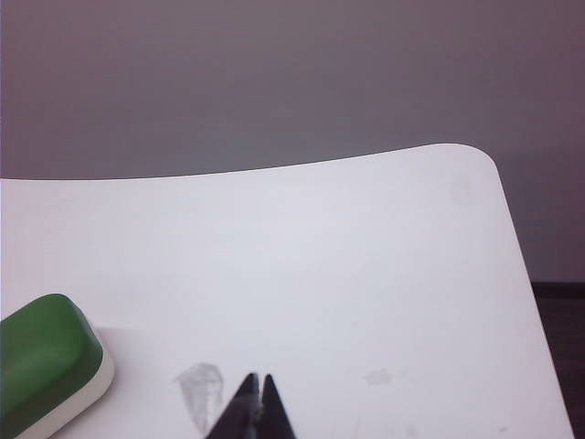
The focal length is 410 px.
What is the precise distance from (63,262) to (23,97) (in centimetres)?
67.6

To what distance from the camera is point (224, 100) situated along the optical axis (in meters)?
0.825

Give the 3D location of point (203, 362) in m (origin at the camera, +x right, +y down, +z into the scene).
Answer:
(-0.070, 0.107, 0.309)

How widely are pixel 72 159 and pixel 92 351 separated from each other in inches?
34.37

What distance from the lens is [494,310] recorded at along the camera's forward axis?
0.966 feet

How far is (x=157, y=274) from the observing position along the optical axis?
38.7cm

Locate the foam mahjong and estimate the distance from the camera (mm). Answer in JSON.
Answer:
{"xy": [47, 373], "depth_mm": 265}

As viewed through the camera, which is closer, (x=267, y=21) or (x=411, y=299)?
(x=411, y=299)

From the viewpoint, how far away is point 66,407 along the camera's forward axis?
10.92 inches

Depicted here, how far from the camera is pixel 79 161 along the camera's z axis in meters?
1.020

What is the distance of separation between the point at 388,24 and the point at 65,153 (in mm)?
797

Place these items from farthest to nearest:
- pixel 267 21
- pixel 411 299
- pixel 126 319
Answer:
1. pixel 267 21
2. pixel 126 319
3. pixel 411 299

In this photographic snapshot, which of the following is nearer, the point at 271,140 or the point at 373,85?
the point at 373,85

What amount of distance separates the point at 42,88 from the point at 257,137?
46.7 cm

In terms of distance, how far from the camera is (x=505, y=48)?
0.663 metres

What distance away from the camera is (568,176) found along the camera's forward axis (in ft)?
2.635

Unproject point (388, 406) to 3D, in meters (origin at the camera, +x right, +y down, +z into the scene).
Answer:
(0.056, 0.118, 0.261)

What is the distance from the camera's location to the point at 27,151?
1029 mm
